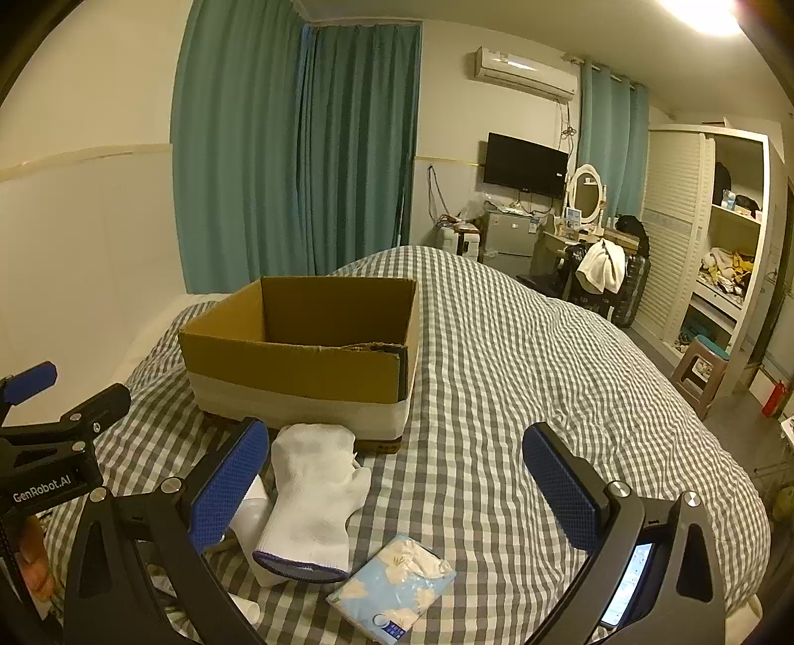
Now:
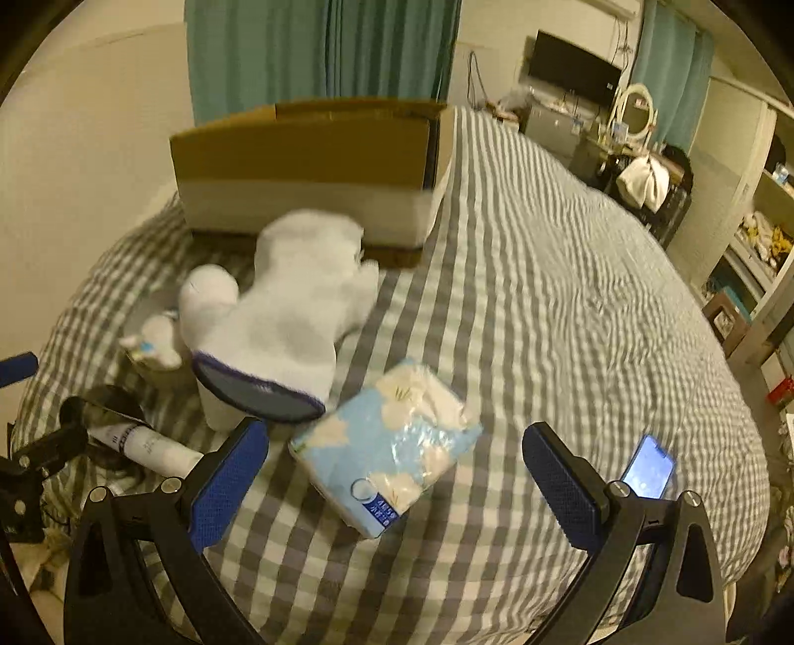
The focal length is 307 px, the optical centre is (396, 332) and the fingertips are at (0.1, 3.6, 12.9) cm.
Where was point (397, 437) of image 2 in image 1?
[398, 587]
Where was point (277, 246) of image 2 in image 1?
[293, 460]
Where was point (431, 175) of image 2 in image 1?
[403, 388]
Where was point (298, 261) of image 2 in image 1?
[310, 471]
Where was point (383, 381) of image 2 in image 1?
[384, 553]
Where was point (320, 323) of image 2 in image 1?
[335, 520]
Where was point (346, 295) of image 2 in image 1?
[349, 495]
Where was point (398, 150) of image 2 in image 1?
[377, 376]
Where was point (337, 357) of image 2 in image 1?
[348, 535]
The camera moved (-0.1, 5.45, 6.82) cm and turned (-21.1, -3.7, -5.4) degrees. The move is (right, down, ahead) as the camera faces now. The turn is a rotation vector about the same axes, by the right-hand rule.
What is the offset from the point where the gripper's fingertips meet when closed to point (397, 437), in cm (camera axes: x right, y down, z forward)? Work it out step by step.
In image 1: (398, 587)
Lens distortion: too large to triangulate
Depth: about 12.4 cm
Right of the camera: about 0.0 cm
Down from the camera: about 4.4 cm
Offset = (right, down, depth) - fingertips = (0.0, 4.4, 12.4) - (0.1, 3.6, 12.9) = (-0.1, 0.8, -0.5) cm
If I closed now, would that point be between the fingertips? yes
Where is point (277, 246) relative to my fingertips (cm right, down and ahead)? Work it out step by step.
In image 1: (293, 460)
Lens distortion: too large to triangulate
Depth: about 15.6 cm
Right of the camera: about -6.6 cm
Down from the camera: about -4.8 cm
Offset = (right, down, depth) - fingertips = (-6.6, -4.8, 15.6) - (0.1, 3.6, 12.9) = (-6.7, -8.4, 2.7) cm
If I closed now, would that point be between the fingertips? no
